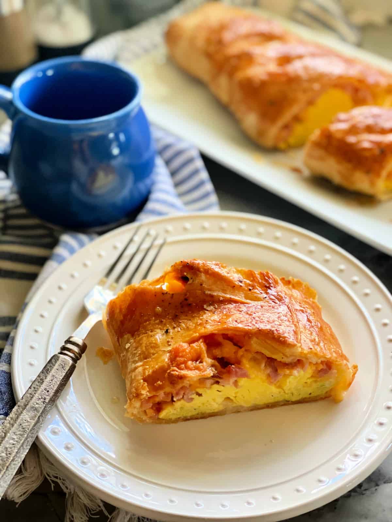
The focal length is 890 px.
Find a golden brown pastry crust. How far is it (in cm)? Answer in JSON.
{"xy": [208, 314], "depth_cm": 45.6}
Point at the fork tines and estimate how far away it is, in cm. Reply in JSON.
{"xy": [138, 260], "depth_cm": 52.7}
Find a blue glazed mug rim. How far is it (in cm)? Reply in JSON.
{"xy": [73, 122], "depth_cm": 51.6}
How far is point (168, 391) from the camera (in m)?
0.438
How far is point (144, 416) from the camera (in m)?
0.442
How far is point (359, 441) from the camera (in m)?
0.433
